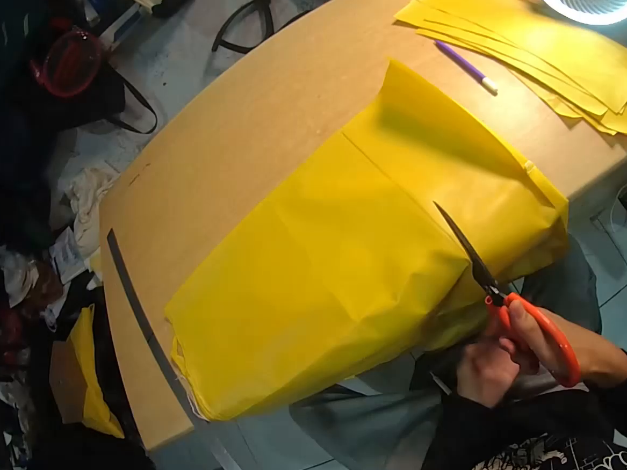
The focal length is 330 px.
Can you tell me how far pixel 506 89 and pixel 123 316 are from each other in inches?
27.98

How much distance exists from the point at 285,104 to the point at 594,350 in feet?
1.64

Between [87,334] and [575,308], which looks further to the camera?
[87,334]

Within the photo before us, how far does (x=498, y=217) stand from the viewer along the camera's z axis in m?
0.29

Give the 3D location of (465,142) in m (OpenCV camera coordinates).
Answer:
(0.155, -0.102, 0.314)

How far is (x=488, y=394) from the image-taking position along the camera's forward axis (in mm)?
333

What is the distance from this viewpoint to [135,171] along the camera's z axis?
2.106ft

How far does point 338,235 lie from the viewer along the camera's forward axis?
13.96 inches

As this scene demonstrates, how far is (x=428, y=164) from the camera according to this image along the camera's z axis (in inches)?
13.09

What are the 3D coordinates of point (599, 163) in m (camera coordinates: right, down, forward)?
(0.313, -0.094, 0.261)

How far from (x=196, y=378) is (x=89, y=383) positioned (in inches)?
41.83

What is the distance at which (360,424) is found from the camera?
1.690 ft

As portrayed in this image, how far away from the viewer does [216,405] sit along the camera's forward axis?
38.9 centimetres

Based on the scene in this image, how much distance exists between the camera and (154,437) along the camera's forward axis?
0.44 metres

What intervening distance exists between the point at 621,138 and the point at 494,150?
176 millimetres

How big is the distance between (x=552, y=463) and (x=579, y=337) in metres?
0.14

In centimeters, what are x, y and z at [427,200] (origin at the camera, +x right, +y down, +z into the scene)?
(11.5, -3.7, 32.3)

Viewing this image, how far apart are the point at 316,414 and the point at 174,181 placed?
50.5cm

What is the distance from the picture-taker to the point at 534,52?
325mm
